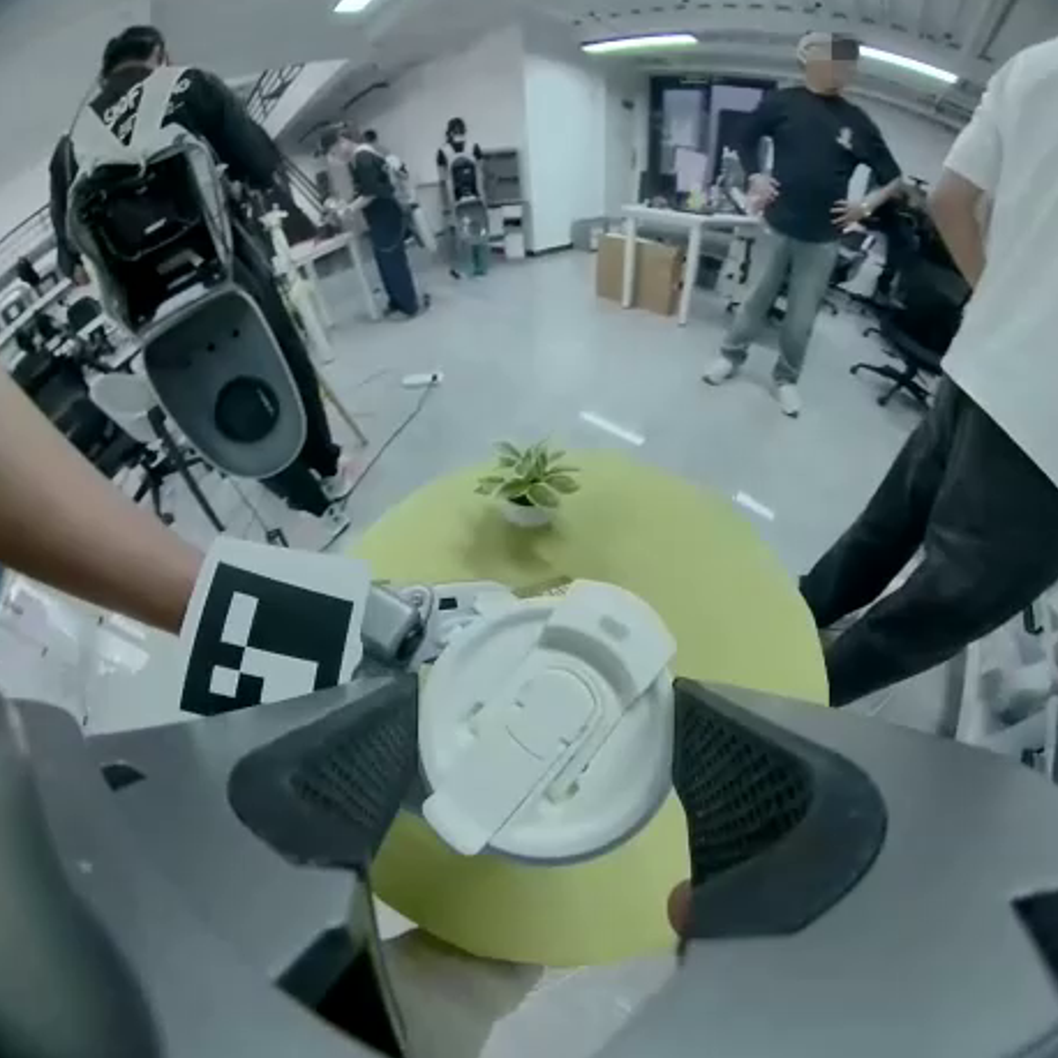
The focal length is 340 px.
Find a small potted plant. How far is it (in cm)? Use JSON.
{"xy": [530, 479], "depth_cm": 34.0}
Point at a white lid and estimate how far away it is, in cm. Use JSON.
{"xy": [544, 708], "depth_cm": 9.2}
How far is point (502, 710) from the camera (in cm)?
9.2
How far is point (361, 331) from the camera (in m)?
2.323
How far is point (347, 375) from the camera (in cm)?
191.4
